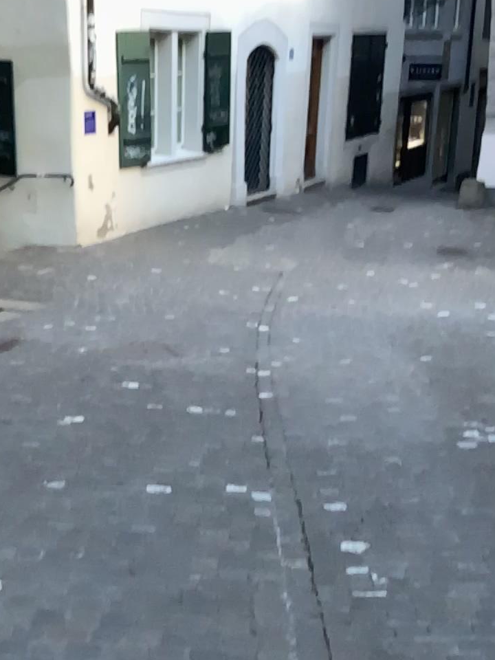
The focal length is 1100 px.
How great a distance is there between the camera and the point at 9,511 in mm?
4100

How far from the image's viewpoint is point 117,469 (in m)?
4.73

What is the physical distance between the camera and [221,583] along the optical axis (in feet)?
11.6

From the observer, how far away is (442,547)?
155 inches
